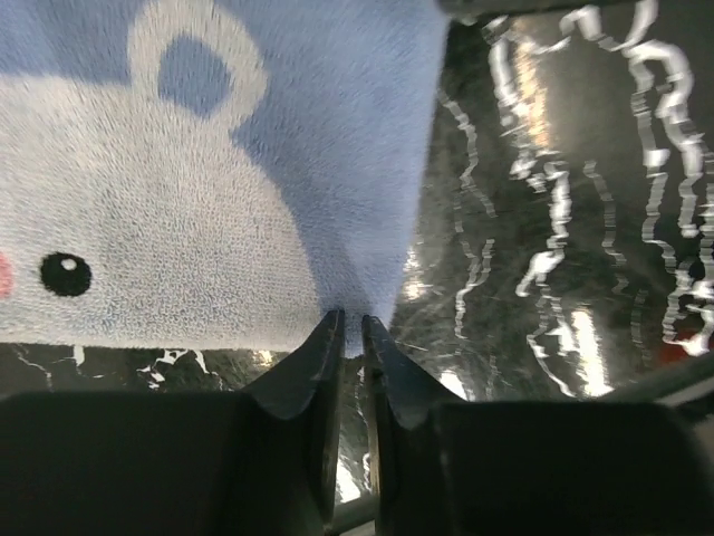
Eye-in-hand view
(1) please estimate depth for pixel <500, 171>
a: 76.1 cm
b: 15.7 cm
c: 7.2 cm
d: 34.6 cm
Solution: b
(2) please estimate depth for pixel <580, 37>
a: 6.7 cm
b: 3.1 cm
c: 14.4 cm
d: 31.1 cm
Solution: c
(3) please estimate depth for pixel <519, 317>
a: 18.2 cm
b: 39.1 cm
c: 8.5 cm
d: 84.1 cm
Solution: a
(4) please estimate depth for pixel <345, 70>
a: 21.9 cm
b: 12.1 cm
Solution: b
(5) please estimate depth for pixel <320, 367>
a: 13.8 cm
b: 19.4 cm
c: 9.8 cm
d: 27.3 cm
Solution: c
(6) please estimate depth for pixel <279, 211>
a: 24.3 cm
b: 13.5 cm
c: 43.8 cm
Solution: b
(7) Please report the distance between the lens and pixel <599, 302>.
a: 18.5 cm
b: 8.7 cm
Solution: a
(8) What's the spatial distance between pixel <599, 302> and pixel <279, 211>?
a: 7.4 cm
b: 14.1 cm
Solution: b
